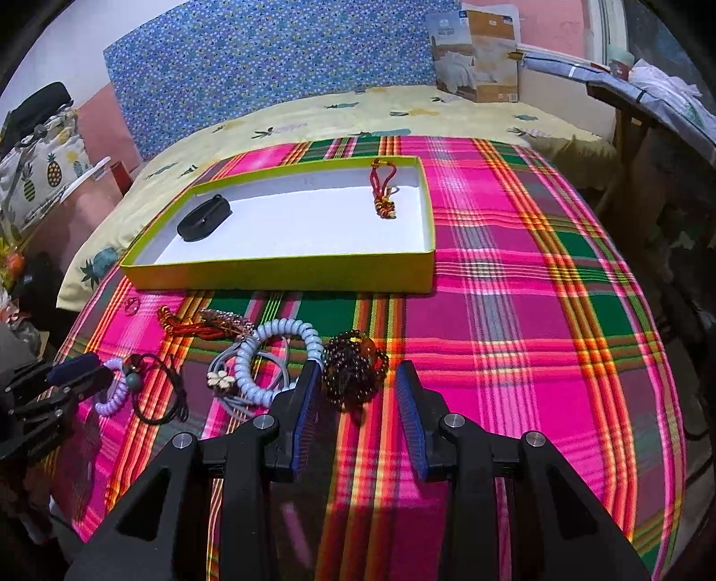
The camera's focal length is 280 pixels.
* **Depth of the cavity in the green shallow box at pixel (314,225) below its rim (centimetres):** 3 cm
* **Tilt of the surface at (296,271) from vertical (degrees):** 1 deg
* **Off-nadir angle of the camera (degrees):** 42 deg
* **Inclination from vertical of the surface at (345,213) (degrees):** 89 deg
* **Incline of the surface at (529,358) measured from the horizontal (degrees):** 0 deg
